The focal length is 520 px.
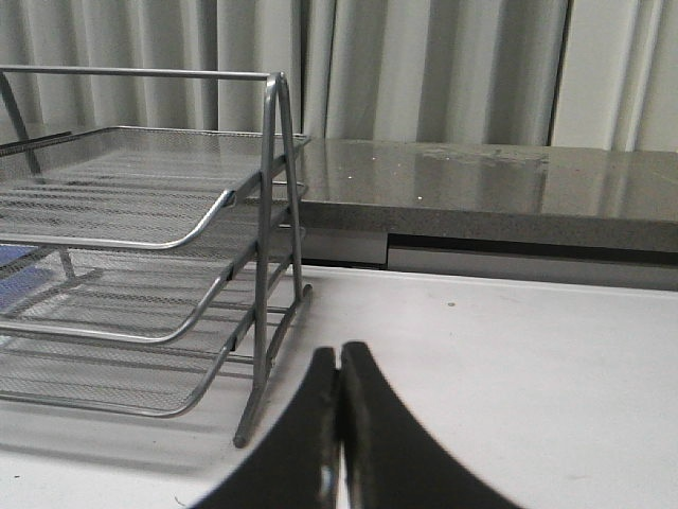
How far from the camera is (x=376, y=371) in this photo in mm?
97

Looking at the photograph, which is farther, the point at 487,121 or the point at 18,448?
the point at 487,121

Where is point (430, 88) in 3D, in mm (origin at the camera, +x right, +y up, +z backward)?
(231, 374, -1274)

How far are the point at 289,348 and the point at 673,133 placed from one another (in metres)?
1.081

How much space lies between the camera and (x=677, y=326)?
0.586m

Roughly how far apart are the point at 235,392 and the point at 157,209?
6.70 inches

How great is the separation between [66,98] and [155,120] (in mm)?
263

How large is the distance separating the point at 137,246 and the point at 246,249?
90mm

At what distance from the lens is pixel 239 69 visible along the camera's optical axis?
132.6 cm

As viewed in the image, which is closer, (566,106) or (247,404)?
(247,404)

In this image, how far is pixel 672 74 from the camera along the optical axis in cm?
112.7

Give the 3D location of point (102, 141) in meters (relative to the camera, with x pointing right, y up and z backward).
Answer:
(-0.270, 0.117, -0.608)

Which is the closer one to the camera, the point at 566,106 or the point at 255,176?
the point at 255,176

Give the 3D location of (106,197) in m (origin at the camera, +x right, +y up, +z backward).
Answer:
(-0.198, 0.039, -0.454)

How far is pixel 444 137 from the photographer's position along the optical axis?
1346 mm

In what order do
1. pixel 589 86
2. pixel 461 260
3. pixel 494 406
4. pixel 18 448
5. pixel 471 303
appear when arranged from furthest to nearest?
pixel 589 86
pixel 461 260
pixel 471 303
pixel 494 406
pixel 18 448

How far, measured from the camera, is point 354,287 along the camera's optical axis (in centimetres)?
65.6

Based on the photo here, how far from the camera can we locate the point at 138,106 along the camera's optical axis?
1.417m

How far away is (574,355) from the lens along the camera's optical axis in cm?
52.4

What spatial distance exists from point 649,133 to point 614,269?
2.232 ft

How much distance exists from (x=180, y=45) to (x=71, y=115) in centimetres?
37.5

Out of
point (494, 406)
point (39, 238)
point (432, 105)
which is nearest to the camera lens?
point (39, 238)

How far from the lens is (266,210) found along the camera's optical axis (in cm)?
42.3
